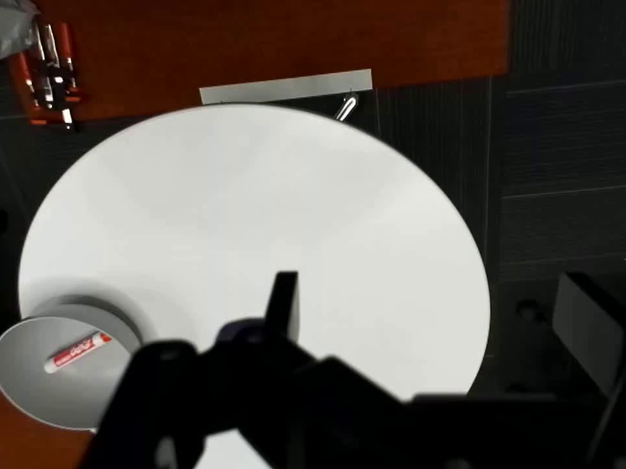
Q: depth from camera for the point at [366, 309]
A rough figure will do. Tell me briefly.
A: The distance from the camera to the point at [366, 309] is 64 cm.
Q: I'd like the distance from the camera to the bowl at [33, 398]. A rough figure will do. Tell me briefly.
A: Relative to the camera, the bowl at [33, 398] sits at a depth of 63 cm.
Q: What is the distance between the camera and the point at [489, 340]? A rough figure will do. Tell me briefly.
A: The distance from the camera to the point at [489, 340] is 175 cm.
